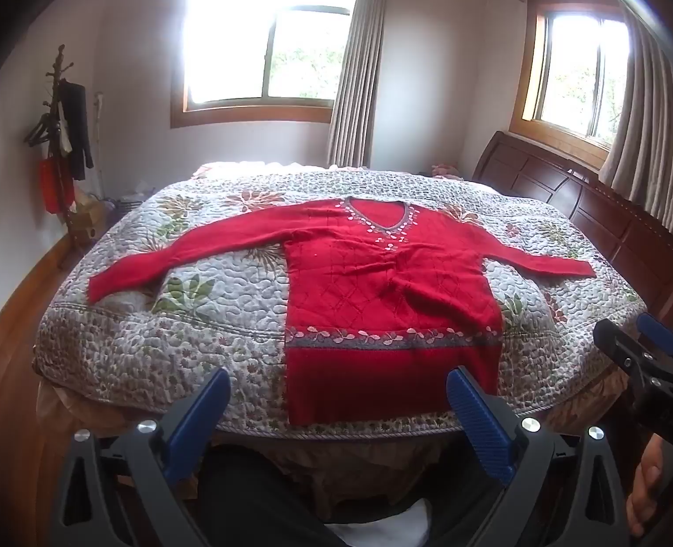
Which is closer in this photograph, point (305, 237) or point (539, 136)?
point (305, 237)

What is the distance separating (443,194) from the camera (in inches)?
31.93

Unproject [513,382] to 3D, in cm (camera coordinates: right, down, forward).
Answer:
(34.2, 20.4, 40.4)

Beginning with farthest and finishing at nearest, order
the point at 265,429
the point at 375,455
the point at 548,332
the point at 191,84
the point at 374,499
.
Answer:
1. the point at 191,84
2. the point at 374,499
3. the point at 548,332
4. the point at 375,455
5. the point at 265,429

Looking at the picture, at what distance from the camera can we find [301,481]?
392 millimetres

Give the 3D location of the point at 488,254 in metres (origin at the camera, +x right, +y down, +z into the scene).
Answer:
(0.378, -0.052, 0.595)

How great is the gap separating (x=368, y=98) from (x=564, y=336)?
204.6 cm

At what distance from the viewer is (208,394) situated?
9.2 centimetres

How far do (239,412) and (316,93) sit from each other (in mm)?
2385

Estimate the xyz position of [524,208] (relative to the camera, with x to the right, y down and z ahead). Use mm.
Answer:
(707, -260, 820)

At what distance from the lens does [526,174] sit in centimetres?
135.6

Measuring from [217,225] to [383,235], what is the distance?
1.225ft

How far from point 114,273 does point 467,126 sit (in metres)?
2.750

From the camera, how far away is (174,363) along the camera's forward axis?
0.318m

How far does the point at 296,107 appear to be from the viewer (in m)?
1.939

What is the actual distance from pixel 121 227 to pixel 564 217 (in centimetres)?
147.8

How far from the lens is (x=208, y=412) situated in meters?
0.090

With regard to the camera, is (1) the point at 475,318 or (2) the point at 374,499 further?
(2) the point at 374,499

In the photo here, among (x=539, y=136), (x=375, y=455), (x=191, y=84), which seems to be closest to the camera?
(x=375, y=455)

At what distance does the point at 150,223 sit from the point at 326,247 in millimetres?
434

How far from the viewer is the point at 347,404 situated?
13.87 inches

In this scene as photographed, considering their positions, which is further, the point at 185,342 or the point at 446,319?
the point at 446,319

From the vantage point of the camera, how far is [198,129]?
6.147 ft
